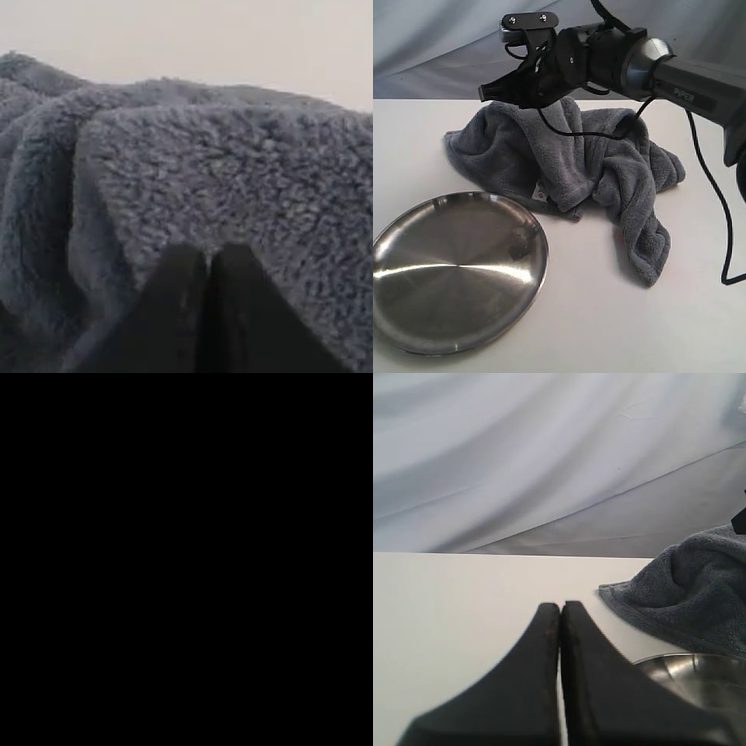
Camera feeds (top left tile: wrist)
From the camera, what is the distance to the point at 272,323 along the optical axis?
0.092 metres

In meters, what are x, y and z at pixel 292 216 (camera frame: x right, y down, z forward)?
(0.021, 0.006, 0.152)

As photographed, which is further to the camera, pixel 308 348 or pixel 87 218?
pixel 87 218

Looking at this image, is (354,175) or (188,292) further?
(354,175)

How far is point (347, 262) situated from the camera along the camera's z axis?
0.148m

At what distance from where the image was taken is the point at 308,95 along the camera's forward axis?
28.4 cm

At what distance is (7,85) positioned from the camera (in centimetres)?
30.4

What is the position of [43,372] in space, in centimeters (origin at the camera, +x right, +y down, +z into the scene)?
(-4.0, 5.1, 22.4)

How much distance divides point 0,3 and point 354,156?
0.732 ft

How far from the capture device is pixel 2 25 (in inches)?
12.75

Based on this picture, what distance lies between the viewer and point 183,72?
0.298m

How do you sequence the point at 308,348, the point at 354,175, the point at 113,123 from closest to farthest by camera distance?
the point at 308,348 → the point at 354,175 → the point at 113,123

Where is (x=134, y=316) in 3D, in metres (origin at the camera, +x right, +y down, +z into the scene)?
(-0.006, 0.015, 0.093)

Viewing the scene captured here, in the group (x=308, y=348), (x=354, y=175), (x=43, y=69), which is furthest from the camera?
(x=43, y=69)

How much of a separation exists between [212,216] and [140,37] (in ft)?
0.555

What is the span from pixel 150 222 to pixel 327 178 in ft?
0.118

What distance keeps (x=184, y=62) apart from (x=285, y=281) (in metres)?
0.165

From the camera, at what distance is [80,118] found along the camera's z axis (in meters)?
0.203

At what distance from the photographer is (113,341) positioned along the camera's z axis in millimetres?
87

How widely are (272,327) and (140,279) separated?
0.221 feet

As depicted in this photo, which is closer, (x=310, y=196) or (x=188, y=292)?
(x=188, y=292)

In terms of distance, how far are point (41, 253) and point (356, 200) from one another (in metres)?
0.105

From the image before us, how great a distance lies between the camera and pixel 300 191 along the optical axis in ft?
0.499
